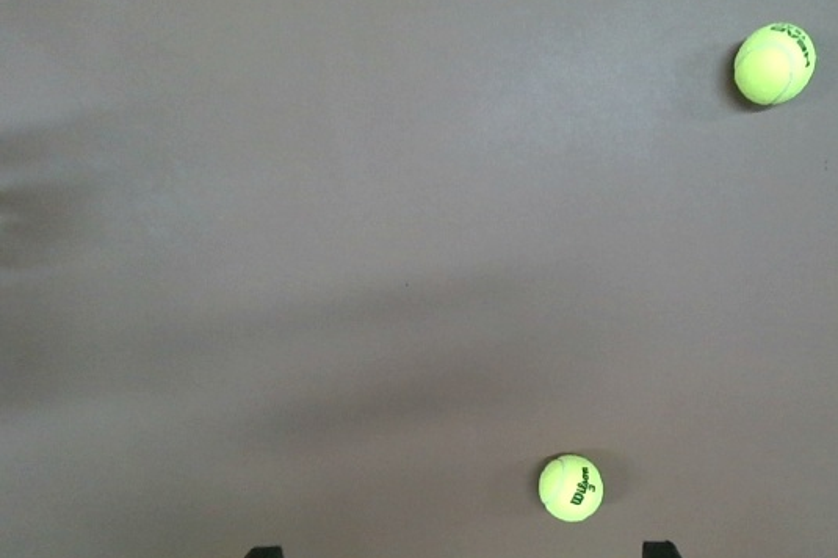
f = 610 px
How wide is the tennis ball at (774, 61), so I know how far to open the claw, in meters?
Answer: Approximately 0.065 m.
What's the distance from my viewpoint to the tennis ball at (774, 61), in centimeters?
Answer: I'd estimate 51.4 cm.
